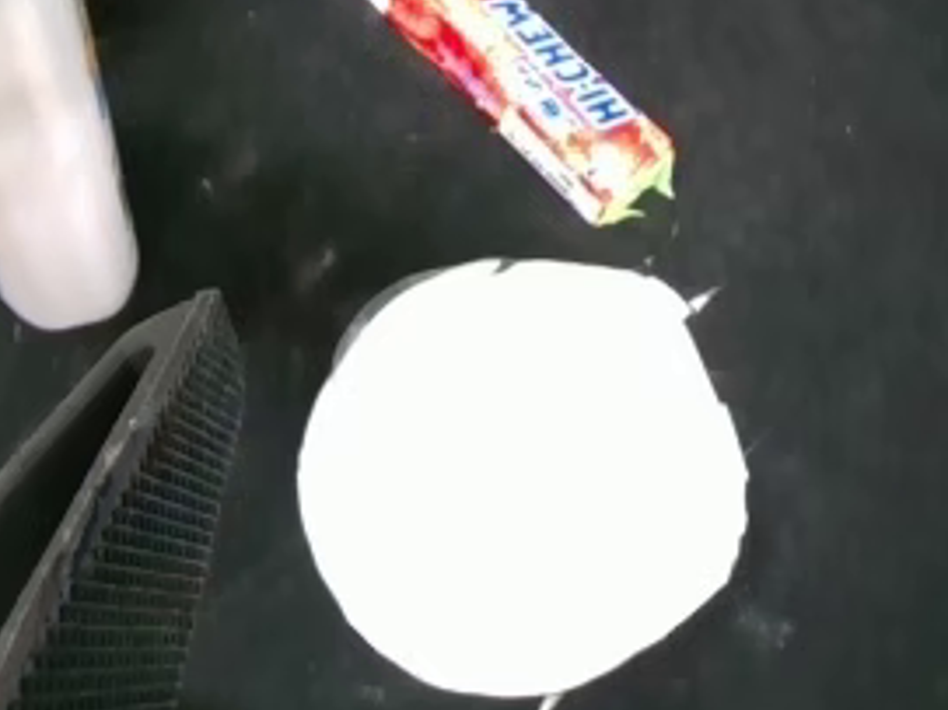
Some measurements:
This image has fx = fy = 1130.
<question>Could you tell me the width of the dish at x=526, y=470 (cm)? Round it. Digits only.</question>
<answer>10</answer>
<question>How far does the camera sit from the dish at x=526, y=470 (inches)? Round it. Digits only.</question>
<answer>10</answer>
